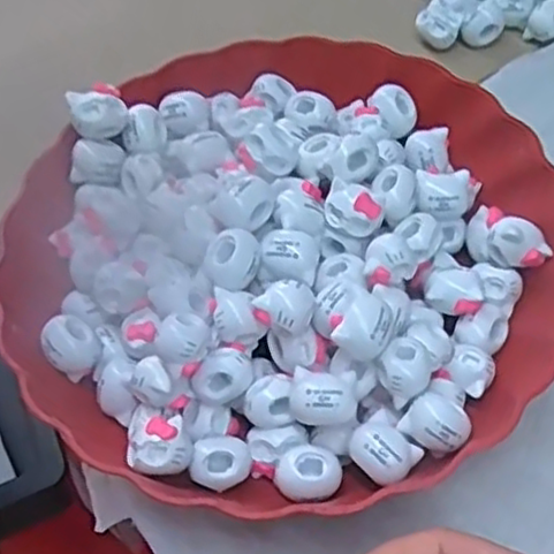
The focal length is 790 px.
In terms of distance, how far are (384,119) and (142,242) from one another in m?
0.132

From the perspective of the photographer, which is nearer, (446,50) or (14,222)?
(14,222)

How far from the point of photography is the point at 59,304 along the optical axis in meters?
0.352

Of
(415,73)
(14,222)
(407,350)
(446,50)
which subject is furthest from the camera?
(446,50)

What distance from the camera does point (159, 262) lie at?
1.130 feet

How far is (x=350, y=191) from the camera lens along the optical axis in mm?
343

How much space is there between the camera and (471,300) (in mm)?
334

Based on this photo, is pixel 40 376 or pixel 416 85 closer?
pixel 40 376

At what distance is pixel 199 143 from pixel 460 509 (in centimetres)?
20.7

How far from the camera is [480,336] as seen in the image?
1.101ft

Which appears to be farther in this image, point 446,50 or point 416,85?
point 446,50

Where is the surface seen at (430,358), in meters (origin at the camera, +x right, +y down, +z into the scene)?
(0.061, 0.032, 0.308)

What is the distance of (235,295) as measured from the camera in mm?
324

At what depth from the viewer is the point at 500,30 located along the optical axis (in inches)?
18.29

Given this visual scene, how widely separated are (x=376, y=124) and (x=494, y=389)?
0.141 meters

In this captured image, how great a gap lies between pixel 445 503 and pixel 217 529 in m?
0.093

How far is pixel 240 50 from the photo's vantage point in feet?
1.352

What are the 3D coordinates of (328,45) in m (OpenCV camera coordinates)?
(0.026, -0.114, 0.401)

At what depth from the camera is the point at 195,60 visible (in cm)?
41.2

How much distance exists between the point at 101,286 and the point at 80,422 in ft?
0.193

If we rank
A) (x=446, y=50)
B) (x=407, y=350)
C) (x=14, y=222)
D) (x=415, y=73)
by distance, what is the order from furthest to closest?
(x=446, y=50) → (x=415, y=73) → (x=14, y=222) → (x=407, y=350)

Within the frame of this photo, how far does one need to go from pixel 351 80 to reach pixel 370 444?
19.9cm

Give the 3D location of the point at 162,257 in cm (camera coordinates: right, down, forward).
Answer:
(-4.9, -0.8, 34.8)
